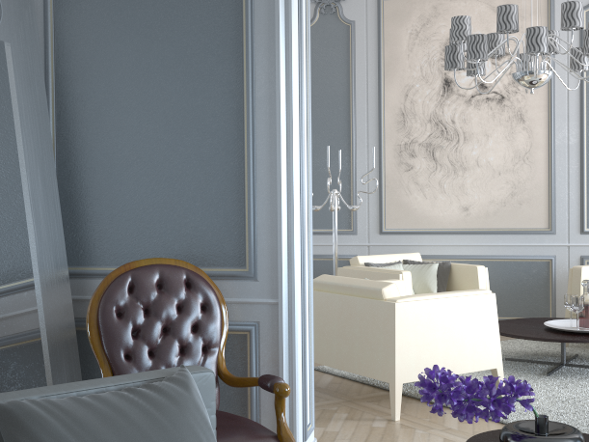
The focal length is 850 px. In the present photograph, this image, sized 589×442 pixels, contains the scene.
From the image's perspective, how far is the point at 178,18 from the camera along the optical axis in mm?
3114

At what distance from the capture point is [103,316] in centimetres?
279

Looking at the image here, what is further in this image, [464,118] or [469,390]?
[464,118]

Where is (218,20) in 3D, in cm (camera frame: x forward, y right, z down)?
(309, -28, -73)

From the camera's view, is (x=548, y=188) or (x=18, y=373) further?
(x=548, y=188)

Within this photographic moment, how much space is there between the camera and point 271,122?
3.06 m

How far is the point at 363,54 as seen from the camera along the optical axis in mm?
6621

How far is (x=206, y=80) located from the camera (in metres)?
3.10

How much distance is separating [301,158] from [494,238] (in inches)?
145

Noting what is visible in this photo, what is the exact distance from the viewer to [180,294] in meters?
2.92

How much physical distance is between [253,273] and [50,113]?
0.99 metres

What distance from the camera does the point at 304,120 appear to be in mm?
3134

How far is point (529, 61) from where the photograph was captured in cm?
545

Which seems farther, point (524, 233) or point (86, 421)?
point (524, 233)

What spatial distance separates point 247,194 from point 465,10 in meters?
3.97

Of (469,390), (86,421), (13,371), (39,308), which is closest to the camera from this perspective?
(86,421)

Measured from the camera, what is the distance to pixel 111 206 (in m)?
3.19

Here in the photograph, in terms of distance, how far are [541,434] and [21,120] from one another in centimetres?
195

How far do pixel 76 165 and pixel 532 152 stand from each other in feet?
13.5

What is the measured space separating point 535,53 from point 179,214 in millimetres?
2441

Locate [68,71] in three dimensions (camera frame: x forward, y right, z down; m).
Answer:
(3.20, -0.85, -0.56)

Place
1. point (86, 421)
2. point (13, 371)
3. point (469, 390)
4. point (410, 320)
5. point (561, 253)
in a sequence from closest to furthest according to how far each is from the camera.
point (86, 421) → point (469, 390) → point (13, 371) → point (410, 320) → point (561, 253)

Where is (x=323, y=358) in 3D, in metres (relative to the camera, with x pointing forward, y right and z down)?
(4.44, 0.15, 0.71)
